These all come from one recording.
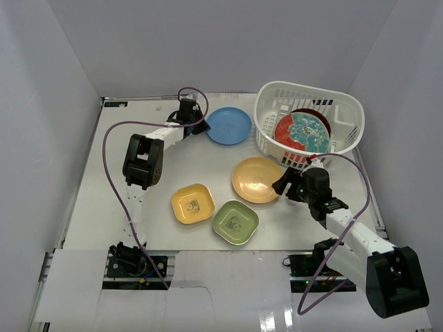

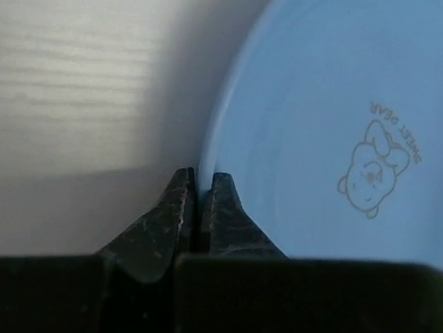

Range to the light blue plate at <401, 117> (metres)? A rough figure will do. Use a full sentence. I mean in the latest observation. The camera is separated from the light blue plate at <401, 117> by 0.19 meters.
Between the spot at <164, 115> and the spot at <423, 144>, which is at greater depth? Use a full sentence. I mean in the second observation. Between the spot at <164, 115> and the spot at <423, 144>, the one lying at greater depth is the spot at <423, 144>.
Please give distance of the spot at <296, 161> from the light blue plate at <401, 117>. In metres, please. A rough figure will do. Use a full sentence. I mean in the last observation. As the crow flies, the spot at <296, 161> to the light blue plate at <401, 117> is 0.06 meters.
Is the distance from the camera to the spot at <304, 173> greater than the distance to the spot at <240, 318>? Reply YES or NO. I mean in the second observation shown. YES
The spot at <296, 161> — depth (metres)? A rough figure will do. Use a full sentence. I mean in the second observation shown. Measured from the camera, the spot at <296, 161> is 0.17 meters away.
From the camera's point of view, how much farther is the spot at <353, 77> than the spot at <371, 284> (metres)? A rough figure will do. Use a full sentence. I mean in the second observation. Subtracting the depth of the spot at <371, 284> from that of the spot at <353, 77> gives 0.14 meters.
